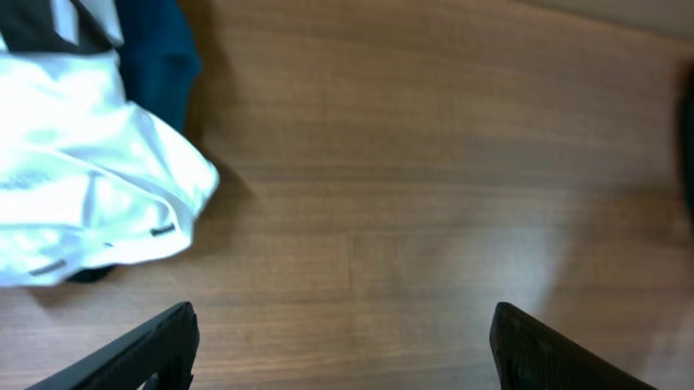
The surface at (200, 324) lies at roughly 0.239 m from the camera.
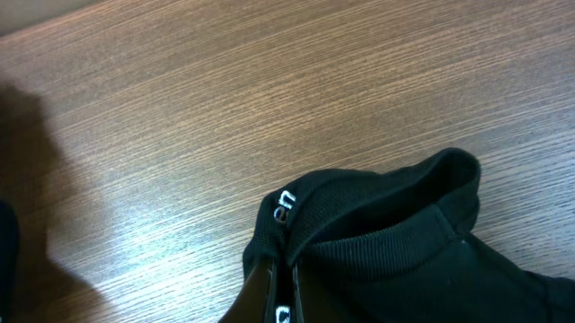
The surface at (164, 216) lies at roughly 0.200 m from the camera.
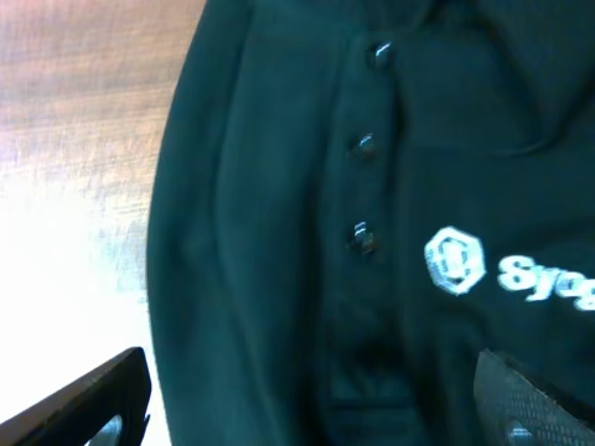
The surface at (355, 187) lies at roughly 0.161 m from the camera.
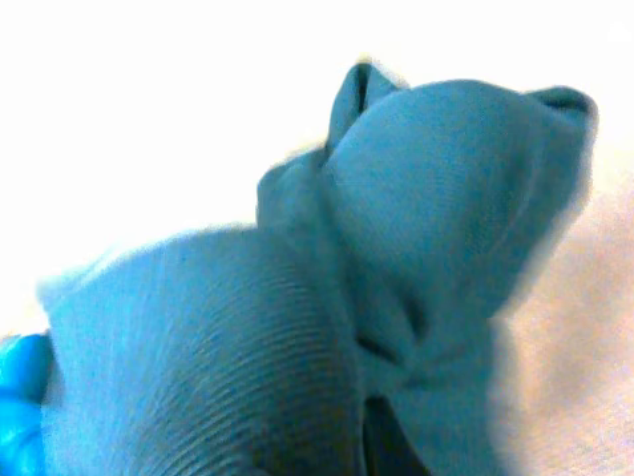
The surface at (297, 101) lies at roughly 0.366 m from the camera.
